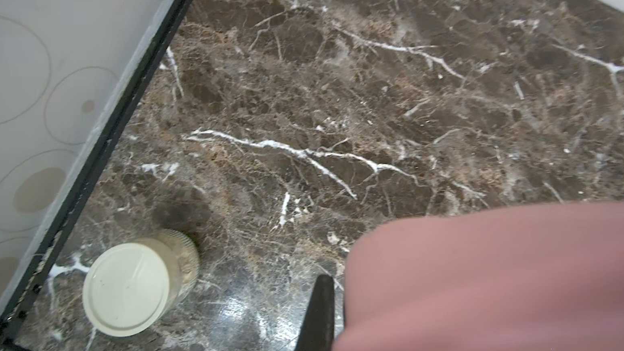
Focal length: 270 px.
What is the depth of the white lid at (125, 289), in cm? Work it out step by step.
Actual size ~ 7.7 cm
Opposite edges: (97, 258), (153, 320)
Size in the image = sqrt((153 - 97)**2 + (320 - 258)**2) = 84 px
Distance = focal length * actual size / size in the image = 270 * 7.7 / 84 = 24.8 cm
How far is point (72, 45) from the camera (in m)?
0.315
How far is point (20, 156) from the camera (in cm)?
30.5
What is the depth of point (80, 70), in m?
0.334
